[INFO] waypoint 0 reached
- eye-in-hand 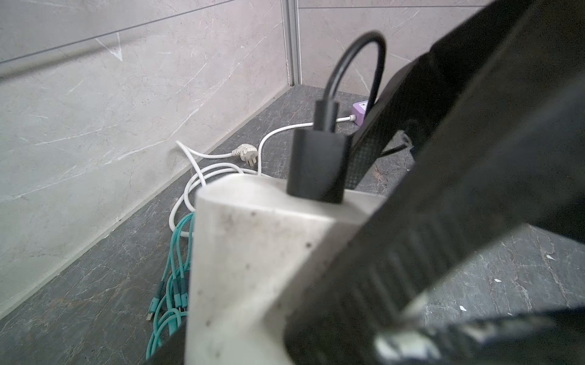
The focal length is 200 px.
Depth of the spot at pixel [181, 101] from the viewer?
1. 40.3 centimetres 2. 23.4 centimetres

1. 40.3 centimetres

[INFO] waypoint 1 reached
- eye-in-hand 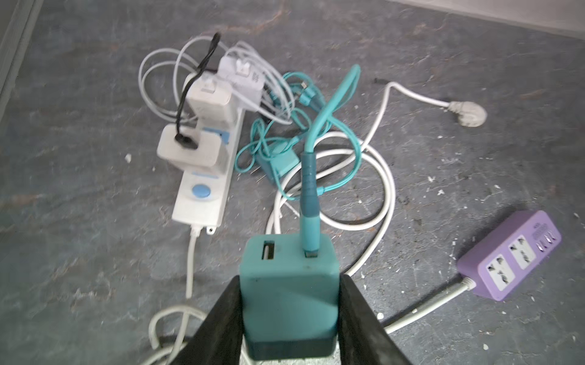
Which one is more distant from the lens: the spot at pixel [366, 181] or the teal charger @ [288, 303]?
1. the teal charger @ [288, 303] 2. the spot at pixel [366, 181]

2. the spot at pixel [366, 181]

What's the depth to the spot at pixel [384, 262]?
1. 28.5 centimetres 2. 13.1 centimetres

1. 28.5 centimetres

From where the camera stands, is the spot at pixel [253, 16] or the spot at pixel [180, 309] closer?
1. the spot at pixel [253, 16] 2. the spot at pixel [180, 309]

2. the spot at pixel [180, 309]

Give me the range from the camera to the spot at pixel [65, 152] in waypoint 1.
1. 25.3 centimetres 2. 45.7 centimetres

1. 25.3 centimetres

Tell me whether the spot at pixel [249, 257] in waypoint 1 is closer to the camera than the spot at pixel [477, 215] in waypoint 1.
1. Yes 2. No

1. Yes

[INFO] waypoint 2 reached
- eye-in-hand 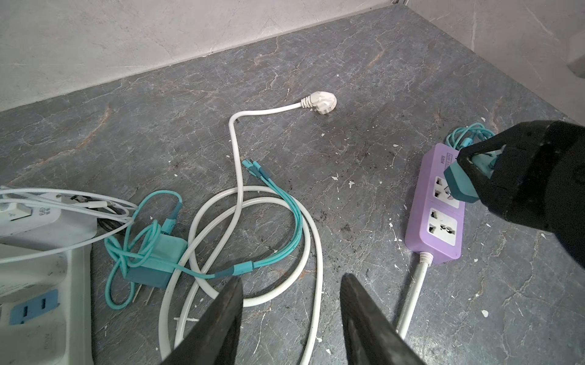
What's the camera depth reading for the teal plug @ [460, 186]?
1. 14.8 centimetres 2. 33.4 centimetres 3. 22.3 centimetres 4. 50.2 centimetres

3. 22.3 centimetres

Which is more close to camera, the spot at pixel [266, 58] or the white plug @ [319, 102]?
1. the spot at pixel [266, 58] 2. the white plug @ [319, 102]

2. the white plug @ [319, 102]

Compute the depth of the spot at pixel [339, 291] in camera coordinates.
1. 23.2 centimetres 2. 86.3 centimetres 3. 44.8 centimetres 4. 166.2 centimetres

1. 23.2 centimetres

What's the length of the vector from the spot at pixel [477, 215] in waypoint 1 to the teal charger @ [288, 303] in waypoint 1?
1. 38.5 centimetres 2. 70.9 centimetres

1. 38.5 centimetres

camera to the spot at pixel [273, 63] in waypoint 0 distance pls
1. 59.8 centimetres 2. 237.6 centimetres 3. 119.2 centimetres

1. 59.8 centimetres

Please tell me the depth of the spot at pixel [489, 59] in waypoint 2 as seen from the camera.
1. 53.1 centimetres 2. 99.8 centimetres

1. 53.1 centimetres

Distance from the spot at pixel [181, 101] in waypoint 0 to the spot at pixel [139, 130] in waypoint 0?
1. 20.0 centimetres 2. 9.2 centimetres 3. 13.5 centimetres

2. 9.2 centimetres

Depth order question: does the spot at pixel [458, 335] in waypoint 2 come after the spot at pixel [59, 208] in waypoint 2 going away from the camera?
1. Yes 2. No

1. Yes

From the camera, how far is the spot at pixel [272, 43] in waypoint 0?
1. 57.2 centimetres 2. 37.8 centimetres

1. 57.2 centimetres

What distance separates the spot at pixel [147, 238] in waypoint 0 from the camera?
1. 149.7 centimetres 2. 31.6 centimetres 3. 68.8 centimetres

2. 31.6 centimetres

